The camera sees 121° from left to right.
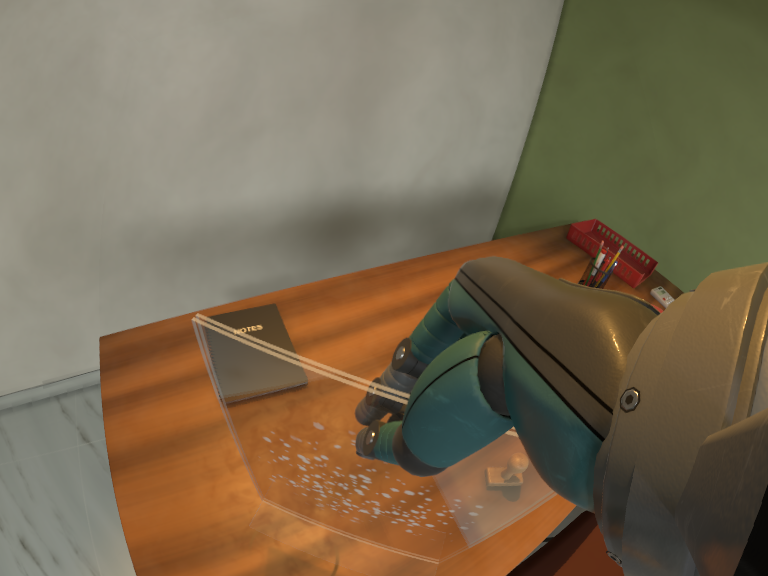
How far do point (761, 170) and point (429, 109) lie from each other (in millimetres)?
1458

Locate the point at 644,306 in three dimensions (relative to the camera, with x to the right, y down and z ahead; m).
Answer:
(0.057, 0.004, 0.066)

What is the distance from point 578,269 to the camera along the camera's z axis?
43.56 inches

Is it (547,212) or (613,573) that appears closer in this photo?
(613,573)

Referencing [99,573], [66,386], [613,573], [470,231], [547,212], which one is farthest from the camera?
[470,231]

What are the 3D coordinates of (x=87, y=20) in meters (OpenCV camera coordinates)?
(-0.787, -0.710, 0.539)

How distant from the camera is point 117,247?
993 millimetres

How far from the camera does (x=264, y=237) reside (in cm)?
133.1

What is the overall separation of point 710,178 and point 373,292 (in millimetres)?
1499

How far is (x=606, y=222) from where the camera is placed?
1551 mm

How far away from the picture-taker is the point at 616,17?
112.9cm

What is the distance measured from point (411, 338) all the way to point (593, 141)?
1.84m

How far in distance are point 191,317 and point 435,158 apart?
126.9 cm

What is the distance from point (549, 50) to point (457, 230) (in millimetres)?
1147

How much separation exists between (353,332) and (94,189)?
3.041 ft

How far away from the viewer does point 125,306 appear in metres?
1.13

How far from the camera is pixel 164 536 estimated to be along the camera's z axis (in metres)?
0.34

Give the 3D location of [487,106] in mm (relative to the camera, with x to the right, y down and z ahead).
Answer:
(490, -860, 1525)

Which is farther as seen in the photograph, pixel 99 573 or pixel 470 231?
pixel 470 231

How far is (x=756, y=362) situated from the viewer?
0.03 metres

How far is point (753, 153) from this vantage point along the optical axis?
0.84 meters

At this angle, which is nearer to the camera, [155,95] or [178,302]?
[155,95]

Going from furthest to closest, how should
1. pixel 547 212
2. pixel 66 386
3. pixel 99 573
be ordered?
pixel 547 212, pixel 66 386, pixel 99 573
